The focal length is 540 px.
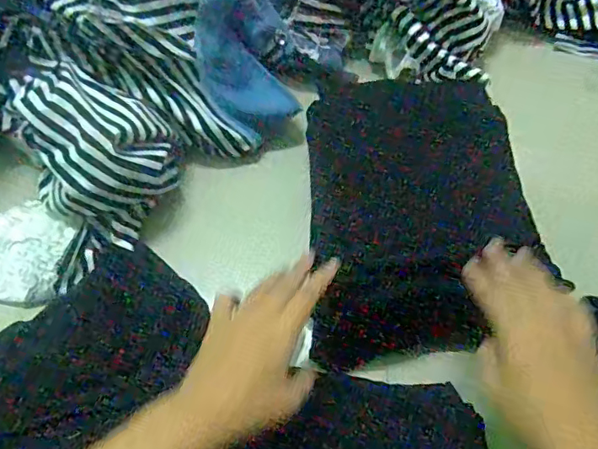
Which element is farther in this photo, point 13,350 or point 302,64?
point 302,64

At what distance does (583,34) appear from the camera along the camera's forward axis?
0.620m

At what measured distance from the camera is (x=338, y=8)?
56.8 cm

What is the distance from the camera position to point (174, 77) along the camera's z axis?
1.656 ft

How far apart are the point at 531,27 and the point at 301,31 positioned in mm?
282

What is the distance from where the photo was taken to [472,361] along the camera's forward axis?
44.9 cm

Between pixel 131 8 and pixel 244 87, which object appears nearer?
pixel 131 8

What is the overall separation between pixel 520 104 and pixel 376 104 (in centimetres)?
24.4

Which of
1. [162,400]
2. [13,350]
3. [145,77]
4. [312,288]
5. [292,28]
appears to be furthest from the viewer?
[292,28]

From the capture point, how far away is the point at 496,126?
52.5 cm

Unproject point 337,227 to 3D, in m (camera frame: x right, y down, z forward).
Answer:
(0.035, 0.002, 0.492)

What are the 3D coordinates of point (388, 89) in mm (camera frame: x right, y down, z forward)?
(92, -138, 546)

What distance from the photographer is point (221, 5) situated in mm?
506

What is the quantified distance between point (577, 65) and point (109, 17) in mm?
526

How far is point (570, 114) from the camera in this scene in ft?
2.161

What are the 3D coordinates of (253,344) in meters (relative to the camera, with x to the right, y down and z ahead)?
(-0.029, 0.079, 0.355)

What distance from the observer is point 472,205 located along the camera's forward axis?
0.497 meters

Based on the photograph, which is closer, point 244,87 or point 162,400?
point 162,400

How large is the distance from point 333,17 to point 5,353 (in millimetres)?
450

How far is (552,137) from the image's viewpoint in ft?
2.212

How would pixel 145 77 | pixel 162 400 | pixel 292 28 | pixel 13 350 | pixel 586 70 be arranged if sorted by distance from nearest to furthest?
pixel 162 400 < pixel 13 350 < pixel 145 77 < pixel 292 28 < pixel 586 70

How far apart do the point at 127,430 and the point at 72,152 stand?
247 mm

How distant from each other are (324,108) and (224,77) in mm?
103
